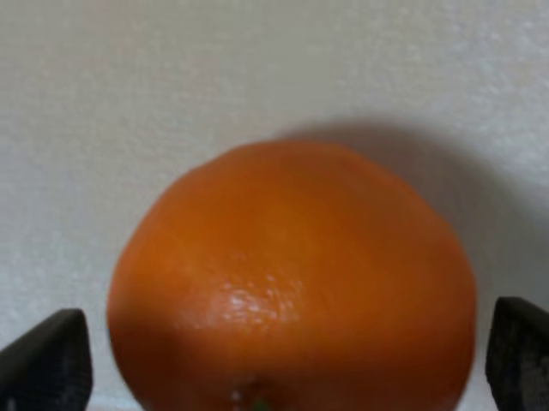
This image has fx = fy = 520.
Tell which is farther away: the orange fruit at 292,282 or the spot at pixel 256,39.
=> The spot at pixel 256,39
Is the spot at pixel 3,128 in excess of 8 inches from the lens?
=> No
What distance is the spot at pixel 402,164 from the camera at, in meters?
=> About 0.130 meters
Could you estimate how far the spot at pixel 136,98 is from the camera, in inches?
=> About 5.2 inches
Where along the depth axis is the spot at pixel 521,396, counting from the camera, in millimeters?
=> About 100 millimeters
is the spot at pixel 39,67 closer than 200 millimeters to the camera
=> Yes
